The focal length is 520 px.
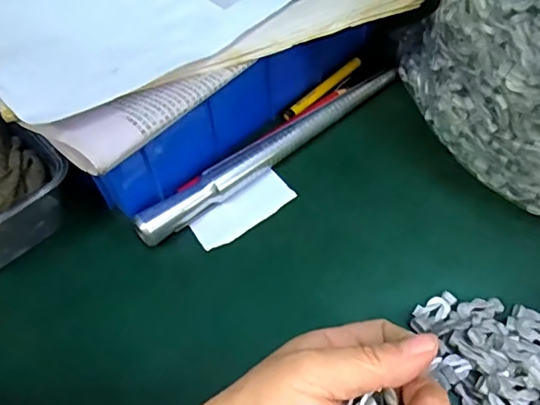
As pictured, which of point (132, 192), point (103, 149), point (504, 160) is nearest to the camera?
point (103, 149)

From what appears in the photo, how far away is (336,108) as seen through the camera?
0.41 meters

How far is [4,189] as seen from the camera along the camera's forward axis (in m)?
0.33

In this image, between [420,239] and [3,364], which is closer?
[3,364]

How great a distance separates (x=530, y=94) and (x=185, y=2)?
0.715ft

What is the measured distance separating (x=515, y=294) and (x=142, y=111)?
255 millimetres

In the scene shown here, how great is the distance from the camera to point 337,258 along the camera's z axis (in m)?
0.35

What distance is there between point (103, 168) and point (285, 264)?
5.34 inches

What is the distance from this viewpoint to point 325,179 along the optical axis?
38.2 centimetres

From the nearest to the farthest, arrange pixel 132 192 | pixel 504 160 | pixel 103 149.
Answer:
pixel 103 149 → pixel 504 160 → pixel 132 192

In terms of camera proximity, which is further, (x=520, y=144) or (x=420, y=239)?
(x=420, y=239)

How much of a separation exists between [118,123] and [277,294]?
144 millimetres

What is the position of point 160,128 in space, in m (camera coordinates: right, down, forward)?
(-0.061, -0.041, 0.290)

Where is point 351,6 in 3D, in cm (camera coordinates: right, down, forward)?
(5.2, -12.6, 33.5)

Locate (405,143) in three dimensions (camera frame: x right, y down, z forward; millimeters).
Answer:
(105, -46, 404)

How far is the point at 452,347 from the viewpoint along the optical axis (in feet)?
0.98

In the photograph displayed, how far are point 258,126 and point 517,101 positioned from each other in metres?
0.19

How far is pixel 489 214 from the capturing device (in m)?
0.37

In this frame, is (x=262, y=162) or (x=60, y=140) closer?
(x=60, y=140)

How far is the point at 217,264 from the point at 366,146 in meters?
0.15

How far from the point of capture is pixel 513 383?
282 mm

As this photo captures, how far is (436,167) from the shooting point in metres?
0.39

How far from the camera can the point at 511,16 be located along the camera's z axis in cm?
25.2
